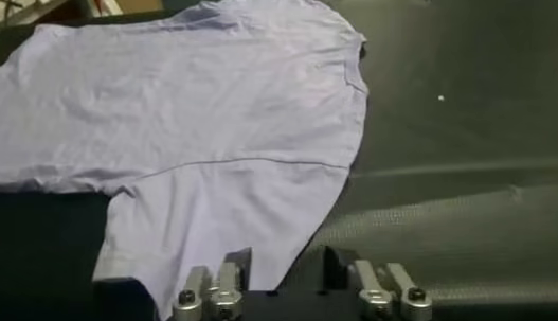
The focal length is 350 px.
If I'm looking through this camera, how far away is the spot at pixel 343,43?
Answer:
0.430 metres
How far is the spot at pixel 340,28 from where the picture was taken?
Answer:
0.461 metres
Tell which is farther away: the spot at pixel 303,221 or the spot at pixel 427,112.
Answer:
the spot at pixel 427,112
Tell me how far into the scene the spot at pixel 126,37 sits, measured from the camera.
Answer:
0.527 metres
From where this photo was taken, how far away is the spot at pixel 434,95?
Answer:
0.338 metres
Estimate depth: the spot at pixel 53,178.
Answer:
0.300 metres
